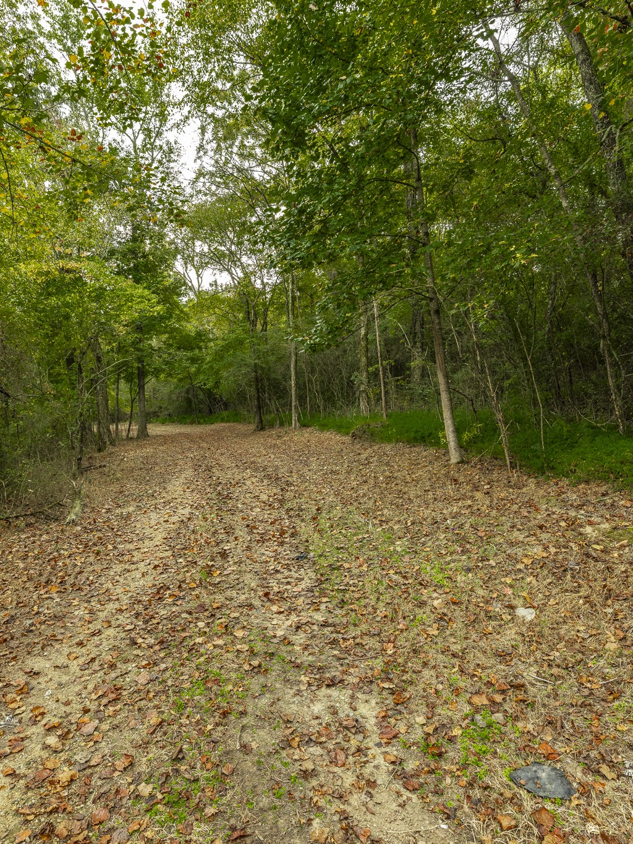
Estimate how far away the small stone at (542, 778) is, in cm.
266.0
